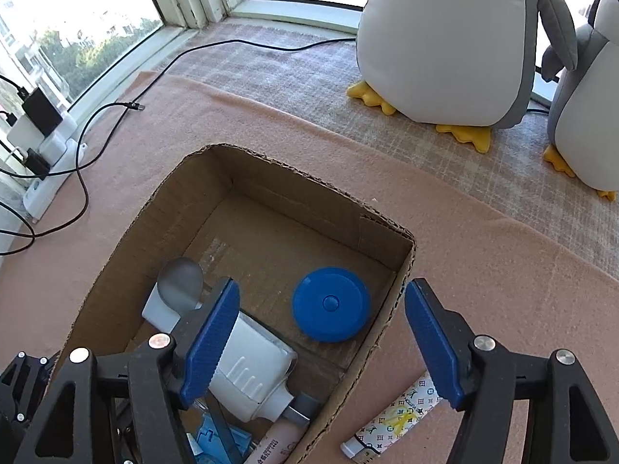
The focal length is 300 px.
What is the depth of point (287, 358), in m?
0.144
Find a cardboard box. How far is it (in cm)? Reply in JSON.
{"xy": [259, 223], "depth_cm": 23.1}
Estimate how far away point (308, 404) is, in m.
0.152
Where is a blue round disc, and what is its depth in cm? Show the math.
Position in the image: (331, 301)
Opposite edges: (292, 304), (370, 304)
Apparent size = 370 - 292 = 78 px
Actual size: about 4.9 cm
Distance from the camera = focal length * actual size / apparent size = 300 * 4.9 / 78 = 18.8 cm
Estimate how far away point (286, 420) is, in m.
0.144
